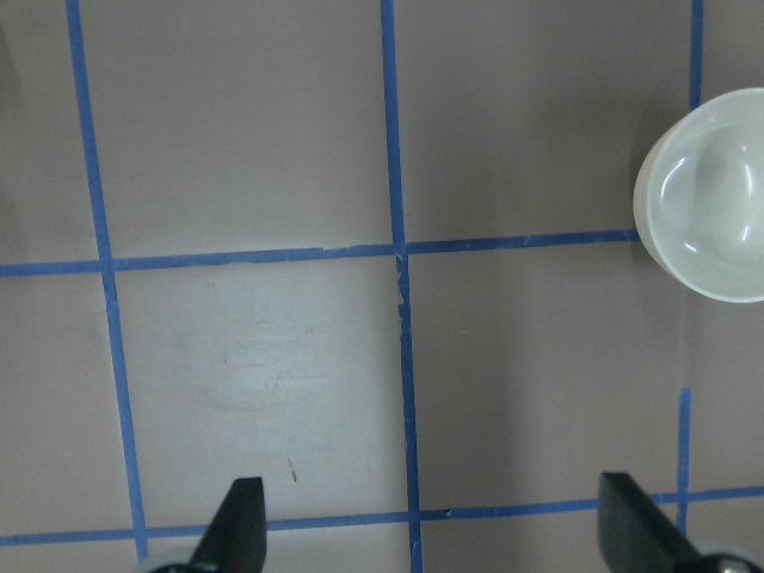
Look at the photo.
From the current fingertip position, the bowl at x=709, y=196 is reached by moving 251 millimeters to the right, 99 millimeters up and 307 millimeters forward.
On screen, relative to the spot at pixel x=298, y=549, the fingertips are higher.
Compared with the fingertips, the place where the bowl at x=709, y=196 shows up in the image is higher.
